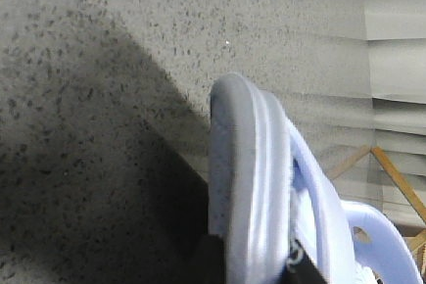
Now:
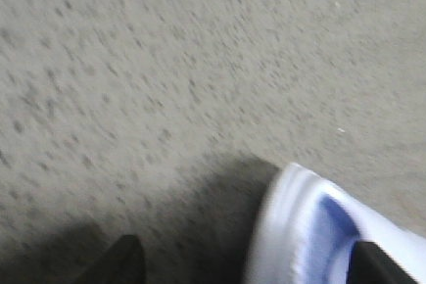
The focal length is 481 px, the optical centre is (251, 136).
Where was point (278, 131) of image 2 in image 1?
[162, 18]
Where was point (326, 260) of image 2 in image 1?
moved
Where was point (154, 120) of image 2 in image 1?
out of view
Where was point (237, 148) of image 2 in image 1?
[110, 19]
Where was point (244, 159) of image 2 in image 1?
[117, 34]
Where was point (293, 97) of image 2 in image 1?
out of view
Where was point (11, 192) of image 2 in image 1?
out of view
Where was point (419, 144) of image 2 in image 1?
[294, 83]
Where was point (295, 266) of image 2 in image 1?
moved
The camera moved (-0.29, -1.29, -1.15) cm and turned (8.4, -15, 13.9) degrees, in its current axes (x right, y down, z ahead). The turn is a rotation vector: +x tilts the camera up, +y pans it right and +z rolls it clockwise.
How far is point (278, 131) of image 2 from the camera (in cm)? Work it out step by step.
Same point in image 1: (162, 18)
Lens distortion: small
Without the rotation = (162, 18) rotated by (-8.4, 15, -13.9) degrees = (272, 101)
Parallax in y = 101 - 131 = -30 px
Pixels from centre = 101 - 136 = -35 px
Depth = (focal length × move down - pixels from centre × move ahead) / parallax = (481 × (-1.29) - (-35) × (-1.15)) / (-30) = (-620.49 - 40.25) / (-30) = -660.74 / (-30) = 22.0 cm
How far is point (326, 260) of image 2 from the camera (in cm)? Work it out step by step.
Same point in image 1: it moved, so can't triangulate
Depth by eye ≈ 17.5 cm
